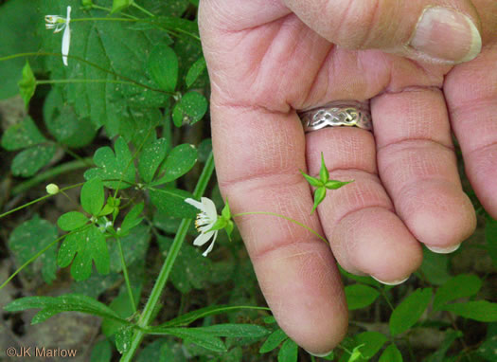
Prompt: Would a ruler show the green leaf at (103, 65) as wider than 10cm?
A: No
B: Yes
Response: A

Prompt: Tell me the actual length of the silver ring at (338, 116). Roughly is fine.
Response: 2cm.

